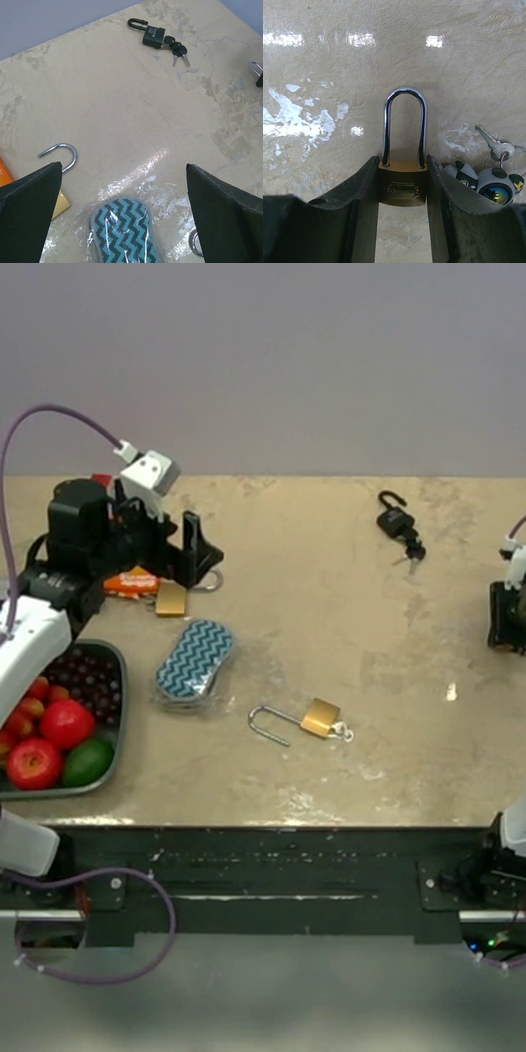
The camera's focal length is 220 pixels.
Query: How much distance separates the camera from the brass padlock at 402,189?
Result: Around 12.9 centimetres
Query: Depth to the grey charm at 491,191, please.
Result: Around 13.7 centimetres
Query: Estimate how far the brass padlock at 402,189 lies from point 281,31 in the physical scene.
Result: Around 11.5 centimetres
